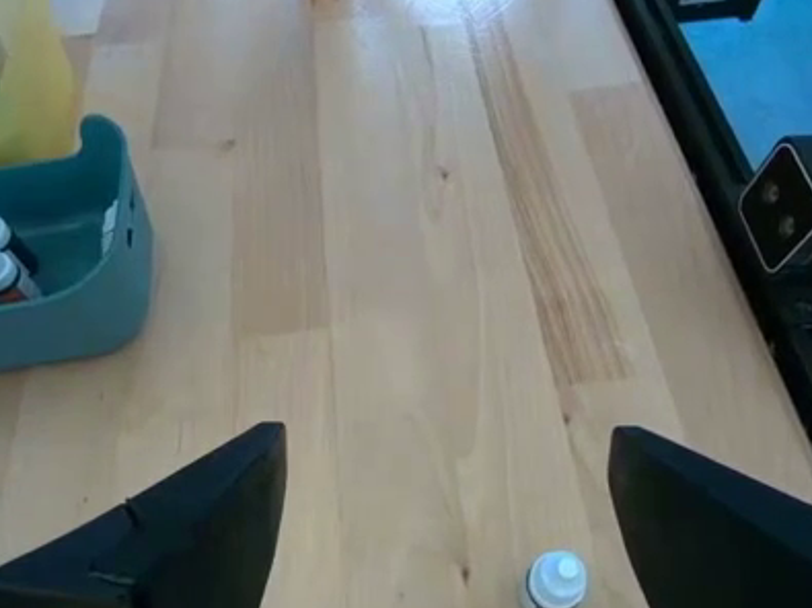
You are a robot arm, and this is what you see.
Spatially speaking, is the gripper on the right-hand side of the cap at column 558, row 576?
No.

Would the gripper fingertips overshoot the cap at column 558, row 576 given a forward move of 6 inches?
Yes.

